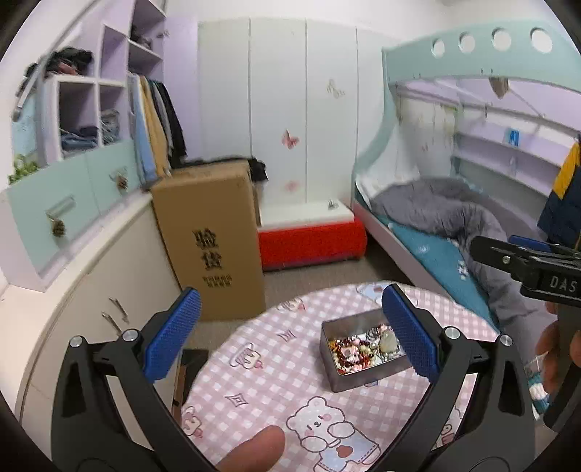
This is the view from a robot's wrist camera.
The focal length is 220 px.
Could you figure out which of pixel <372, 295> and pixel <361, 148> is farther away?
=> Pixel <361, 148>.
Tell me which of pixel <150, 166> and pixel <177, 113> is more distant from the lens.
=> Pixel <177, 113>.
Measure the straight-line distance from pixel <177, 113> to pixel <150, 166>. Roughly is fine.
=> 0.5 m.
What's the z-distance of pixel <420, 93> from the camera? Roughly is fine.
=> 1.4 m.
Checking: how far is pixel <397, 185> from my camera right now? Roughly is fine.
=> 1.5 m.
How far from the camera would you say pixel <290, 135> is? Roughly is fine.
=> 1.5 m.
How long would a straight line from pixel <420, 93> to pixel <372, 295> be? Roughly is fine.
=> 1.8 m.
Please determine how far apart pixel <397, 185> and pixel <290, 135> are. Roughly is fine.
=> 0.9 m.
